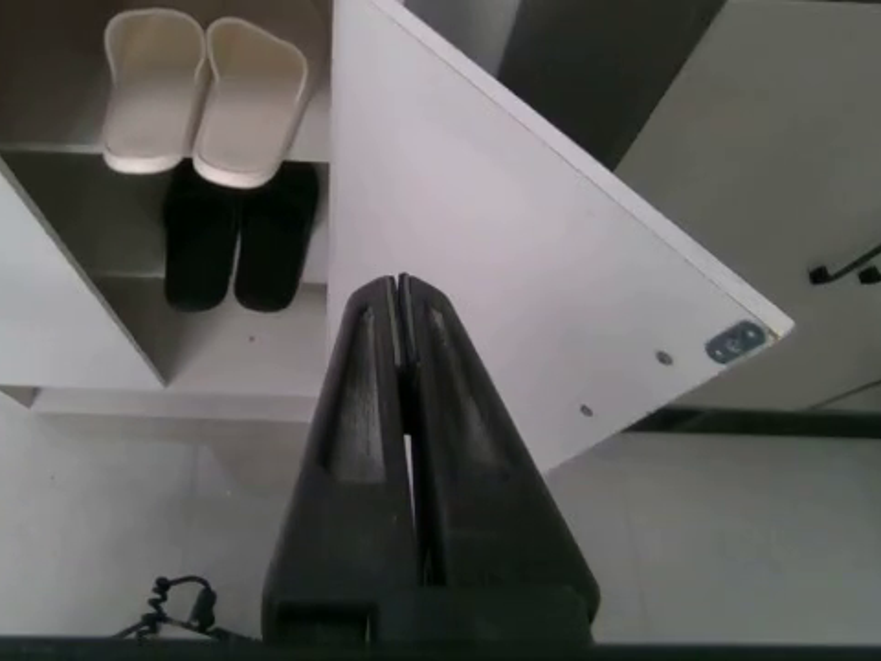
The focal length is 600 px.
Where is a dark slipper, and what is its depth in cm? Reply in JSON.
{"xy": [278, 213], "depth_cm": 73.1}
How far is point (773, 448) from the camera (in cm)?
113.9
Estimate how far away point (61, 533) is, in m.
1.02
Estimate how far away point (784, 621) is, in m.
1.04
